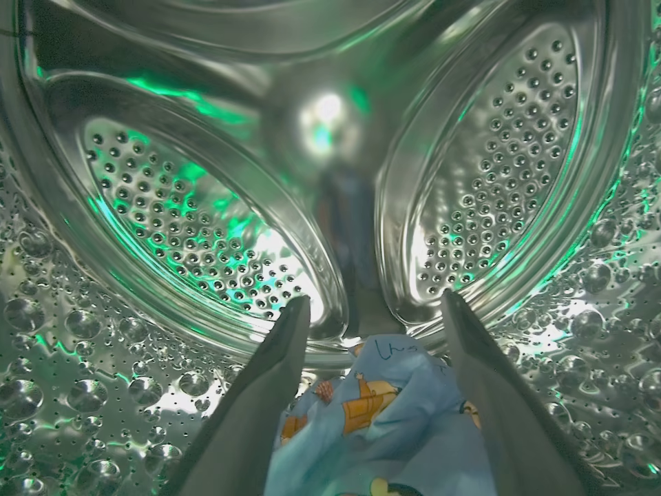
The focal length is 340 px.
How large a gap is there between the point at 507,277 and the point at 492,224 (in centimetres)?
5.8

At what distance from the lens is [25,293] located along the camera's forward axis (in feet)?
0.863

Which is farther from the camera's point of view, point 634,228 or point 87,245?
point 87,245

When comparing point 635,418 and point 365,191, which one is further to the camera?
point 365,191

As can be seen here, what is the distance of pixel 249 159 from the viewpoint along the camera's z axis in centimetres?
30.0

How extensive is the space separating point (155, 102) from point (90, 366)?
0.701 ft

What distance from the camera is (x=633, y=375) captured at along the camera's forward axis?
0.194 m

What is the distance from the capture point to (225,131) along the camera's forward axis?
0.962 feet

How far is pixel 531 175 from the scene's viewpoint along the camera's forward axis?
0.296 meters

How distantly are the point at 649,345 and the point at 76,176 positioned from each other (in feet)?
1.516

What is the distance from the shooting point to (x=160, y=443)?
0.258m

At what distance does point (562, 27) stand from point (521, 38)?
34 mm

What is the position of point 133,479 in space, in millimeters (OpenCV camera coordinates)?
(-134, 158, 233)

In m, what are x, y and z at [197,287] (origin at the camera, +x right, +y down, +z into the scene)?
(-0.137, 0.041, 0.366)

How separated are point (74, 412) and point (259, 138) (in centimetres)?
24.1

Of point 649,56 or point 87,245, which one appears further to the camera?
point 87,245

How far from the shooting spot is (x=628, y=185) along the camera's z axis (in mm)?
237

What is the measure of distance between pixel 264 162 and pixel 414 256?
6.40 inches

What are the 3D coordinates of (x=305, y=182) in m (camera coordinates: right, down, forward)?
(-0.021, -0.057, 0.302)

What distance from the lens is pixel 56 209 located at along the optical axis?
0.308 meters

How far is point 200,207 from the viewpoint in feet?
1.084
